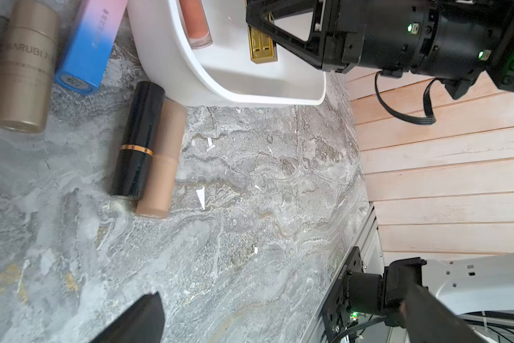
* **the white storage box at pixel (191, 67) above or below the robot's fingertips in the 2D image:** above
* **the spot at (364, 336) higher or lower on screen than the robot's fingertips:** lower
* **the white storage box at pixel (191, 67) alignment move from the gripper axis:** left: 0.06 metres and up: 0.06 metres
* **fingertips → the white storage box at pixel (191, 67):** 0.13 metres
